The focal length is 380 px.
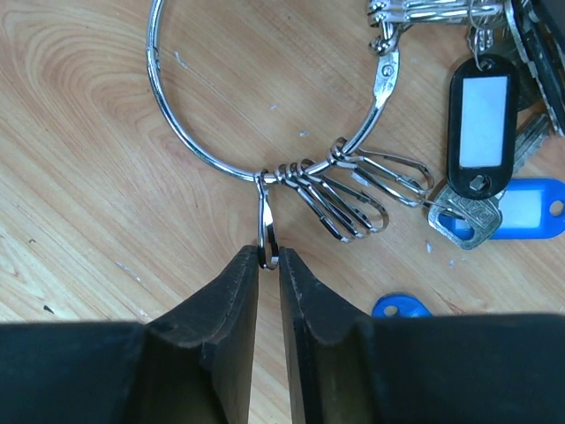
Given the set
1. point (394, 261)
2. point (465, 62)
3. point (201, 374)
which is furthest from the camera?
point (394, 261)

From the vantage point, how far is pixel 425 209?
14.4cm

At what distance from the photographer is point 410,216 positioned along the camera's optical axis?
5.69 inches

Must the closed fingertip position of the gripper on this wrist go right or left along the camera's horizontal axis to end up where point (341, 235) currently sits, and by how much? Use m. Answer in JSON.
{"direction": "right", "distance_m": 0.032}

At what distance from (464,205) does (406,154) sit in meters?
0.028

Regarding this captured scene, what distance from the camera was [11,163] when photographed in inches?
5.95

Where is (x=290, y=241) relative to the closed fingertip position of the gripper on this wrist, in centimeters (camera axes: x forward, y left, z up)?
(0.1, -1.3, 0.5)

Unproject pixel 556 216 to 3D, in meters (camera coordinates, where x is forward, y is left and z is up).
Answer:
(0.139, -0.100, -0.002)

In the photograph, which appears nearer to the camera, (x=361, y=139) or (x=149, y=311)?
(x=361, y=139)

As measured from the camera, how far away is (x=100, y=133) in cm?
14.6

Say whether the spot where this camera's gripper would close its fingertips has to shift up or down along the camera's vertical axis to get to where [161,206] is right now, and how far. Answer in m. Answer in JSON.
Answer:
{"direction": "up", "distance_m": 0.019}

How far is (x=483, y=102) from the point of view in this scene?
127 millimetres

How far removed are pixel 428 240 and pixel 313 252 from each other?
44 mm

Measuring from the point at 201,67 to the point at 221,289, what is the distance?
0.084 meters

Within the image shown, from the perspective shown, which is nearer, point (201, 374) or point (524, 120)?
point (201, 374)

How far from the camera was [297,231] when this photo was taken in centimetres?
14.9

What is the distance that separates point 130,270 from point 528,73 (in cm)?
16.5

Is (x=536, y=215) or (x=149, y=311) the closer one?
(x=536, y=215)

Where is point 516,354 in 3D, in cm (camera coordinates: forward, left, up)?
(3.3, -2.0, -1.2)

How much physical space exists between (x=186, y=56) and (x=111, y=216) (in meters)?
0.070

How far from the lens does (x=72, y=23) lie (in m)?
0.137

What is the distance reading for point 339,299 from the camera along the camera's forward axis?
92 millimetres

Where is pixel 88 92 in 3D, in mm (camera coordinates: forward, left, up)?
(142, 74, 46)

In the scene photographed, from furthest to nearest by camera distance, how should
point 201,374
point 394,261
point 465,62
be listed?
1. point 394,261
2. point 465,62
3. point 201,374

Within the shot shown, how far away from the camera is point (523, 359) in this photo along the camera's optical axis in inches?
1.27

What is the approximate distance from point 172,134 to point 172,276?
58mm

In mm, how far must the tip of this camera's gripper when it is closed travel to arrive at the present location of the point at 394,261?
53
